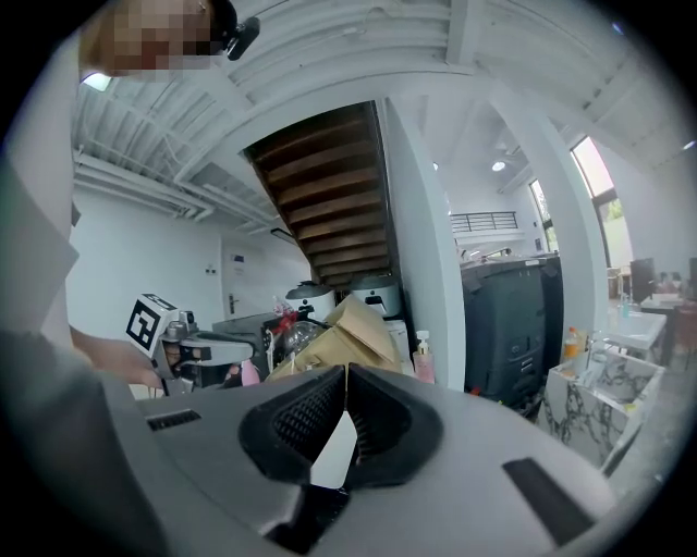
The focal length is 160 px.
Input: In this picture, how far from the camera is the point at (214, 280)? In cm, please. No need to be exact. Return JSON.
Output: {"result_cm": 207}
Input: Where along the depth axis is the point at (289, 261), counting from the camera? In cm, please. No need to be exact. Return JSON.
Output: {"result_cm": 396}
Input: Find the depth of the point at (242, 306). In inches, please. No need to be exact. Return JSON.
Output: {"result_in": 100}
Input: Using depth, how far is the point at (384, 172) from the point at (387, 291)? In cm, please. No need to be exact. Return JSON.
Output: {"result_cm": 135}
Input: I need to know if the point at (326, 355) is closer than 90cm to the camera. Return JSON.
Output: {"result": true}
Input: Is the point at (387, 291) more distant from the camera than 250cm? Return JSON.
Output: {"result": false}
